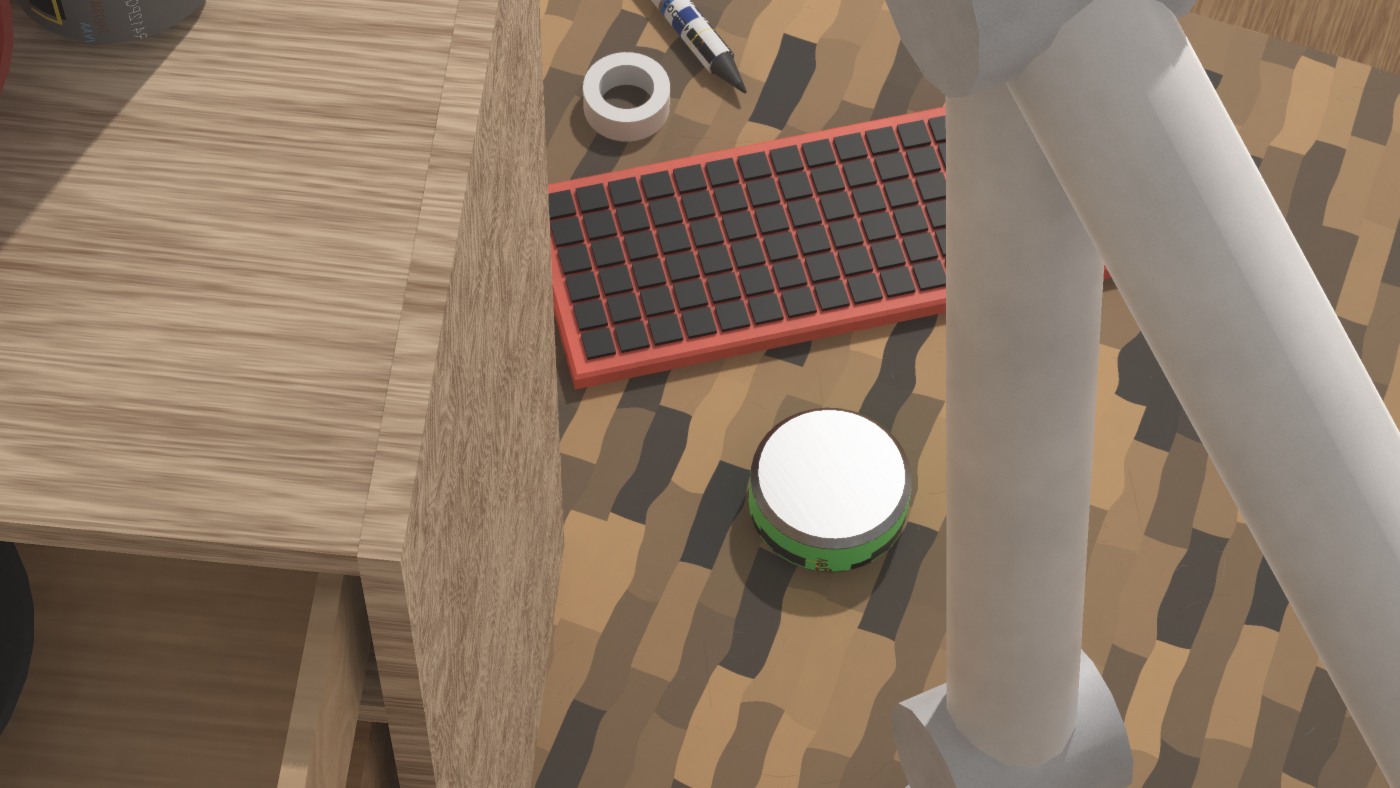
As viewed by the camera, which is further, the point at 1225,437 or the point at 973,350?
the point at 973,350

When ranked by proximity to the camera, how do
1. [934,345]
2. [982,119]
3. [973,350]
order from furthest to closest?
[934,345] > [973,350] > [982,119]

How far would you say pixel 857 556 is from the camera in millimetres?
1429

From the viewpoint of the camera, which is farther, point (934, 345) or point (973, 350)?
point (934, 345)

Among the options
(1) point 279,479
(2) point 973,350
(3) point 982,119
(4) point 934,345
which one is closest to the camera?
(1) point 279,479

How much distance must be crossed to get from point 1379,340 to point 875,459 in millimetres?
306

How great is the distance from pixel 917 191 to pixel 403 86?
2.244 ft

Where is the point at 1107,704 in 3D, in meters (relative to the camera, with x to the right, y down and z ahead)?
(0.178, 0.136, 1.193)

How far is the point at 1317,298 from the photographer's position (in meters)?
0.878

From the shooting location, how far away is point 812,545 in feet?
4.649

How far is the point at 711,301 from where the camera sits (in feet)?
4.964

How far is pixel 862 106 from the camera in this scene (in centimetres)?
160.2

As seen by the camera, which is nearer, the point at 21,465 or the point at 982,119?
the point at 21,465

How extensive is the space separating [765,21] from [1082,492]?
63.7cm

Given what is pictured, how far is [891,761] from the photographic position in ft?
4.559

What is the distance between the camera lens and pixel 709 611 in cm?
143.1

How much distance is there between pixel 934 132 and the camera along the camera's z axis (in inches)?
61.89

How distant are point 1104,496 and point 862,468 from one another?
0.138 m

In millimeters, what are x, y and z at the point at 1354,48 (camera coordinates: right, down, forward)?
(653, -345, 2728)

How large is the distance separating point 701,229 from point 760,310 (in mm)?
63

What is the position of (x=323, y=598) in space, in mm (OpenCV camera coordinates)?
(-117, 63, 846)

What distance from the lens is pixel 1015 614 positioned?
110.0 cm

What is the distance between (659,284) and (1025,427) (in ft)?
1.730
